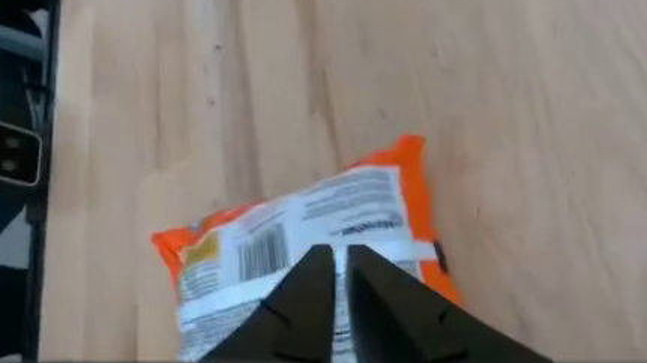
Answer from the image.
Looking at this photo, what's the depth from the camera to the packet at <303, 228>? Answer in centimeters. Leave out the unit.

19.8

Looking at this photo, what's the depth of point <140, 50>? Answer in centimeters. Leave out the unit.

33.7

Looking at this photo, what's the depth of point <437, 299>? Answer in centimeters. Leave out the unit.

7.8

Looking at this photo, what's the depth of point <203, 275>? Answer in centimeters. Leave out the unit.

22.0

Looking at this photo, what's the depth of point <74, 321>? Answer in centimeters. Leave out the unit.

29.7

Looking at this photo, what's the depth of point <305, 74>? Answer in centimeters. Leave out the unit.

26.5

